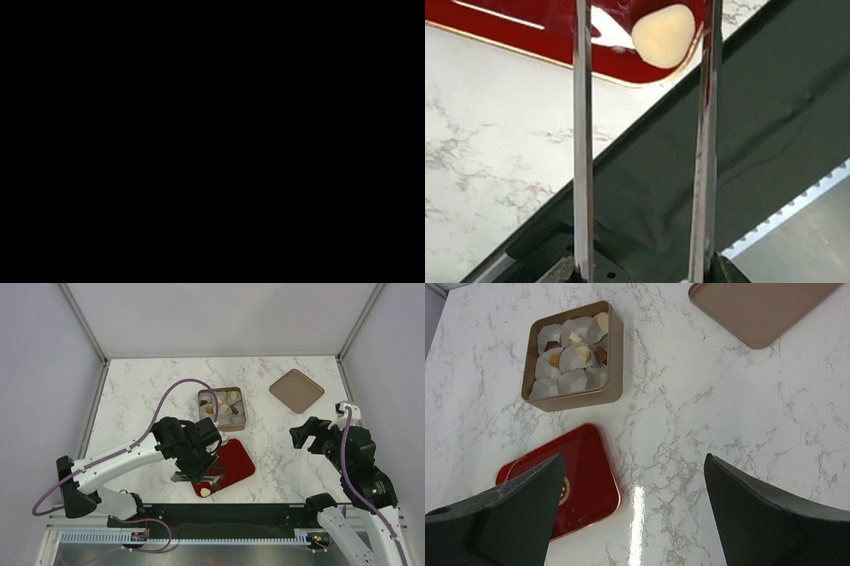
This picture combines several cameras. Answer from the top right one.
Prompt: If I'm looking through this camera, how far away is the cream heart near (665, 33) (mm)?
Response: about 270 mm

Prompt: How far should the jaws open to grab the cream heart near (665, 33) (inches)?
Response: about 1.3 in

